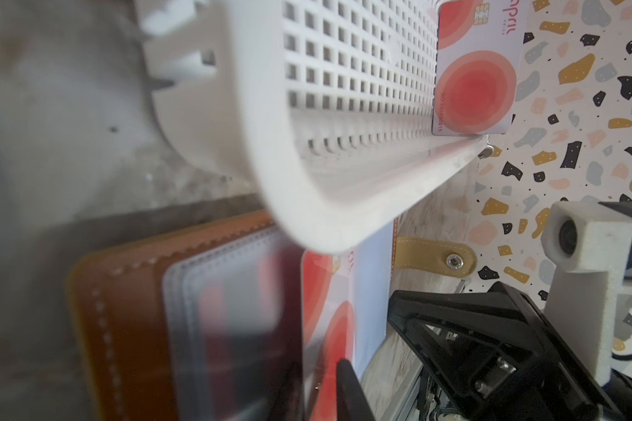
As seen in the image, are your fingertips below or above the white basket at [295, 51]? below
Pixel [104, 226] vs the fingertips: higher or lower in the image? higher
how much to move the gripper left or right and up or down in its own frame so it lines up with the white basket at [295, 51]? left 6 mm / up 93 mm
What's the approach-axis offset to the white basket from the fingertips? approximately 37 mm
